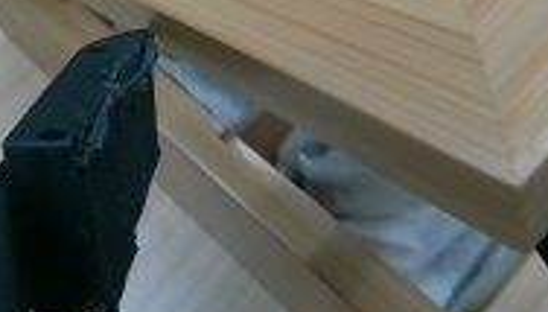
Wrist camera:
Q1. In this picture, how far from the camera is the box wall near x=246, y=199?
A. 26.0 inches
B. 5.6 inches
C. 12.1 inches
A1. B

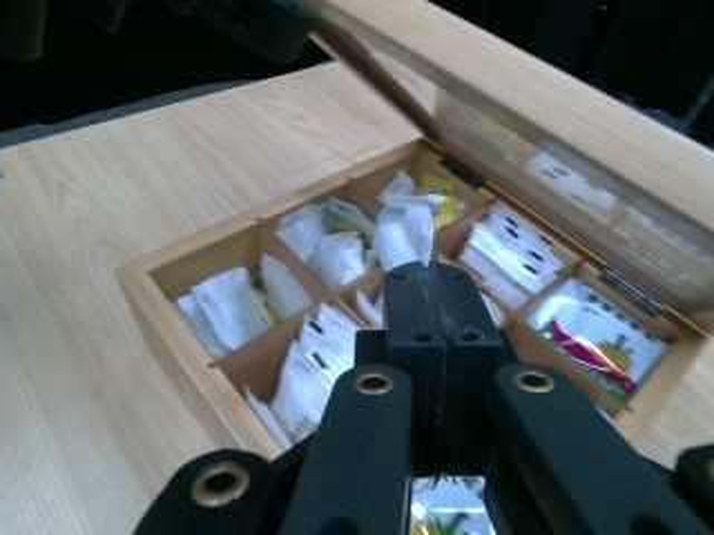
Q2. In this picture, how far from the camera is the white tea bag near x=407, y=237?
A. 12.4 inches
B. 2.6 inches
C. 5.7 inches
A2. C

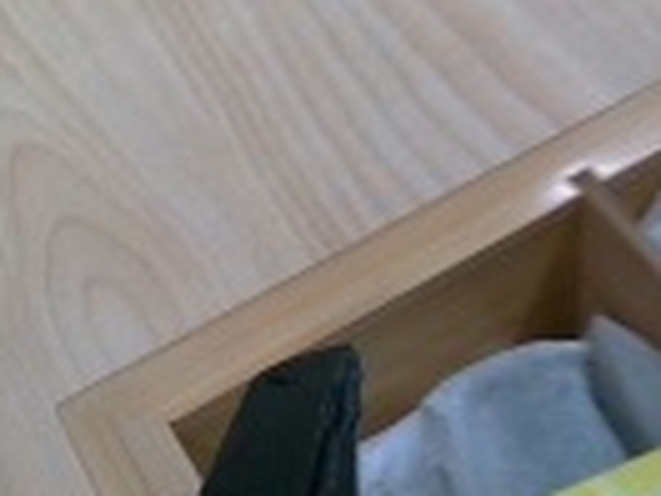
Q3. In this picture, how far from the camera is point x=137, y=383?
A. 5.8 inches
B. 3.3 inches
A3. A

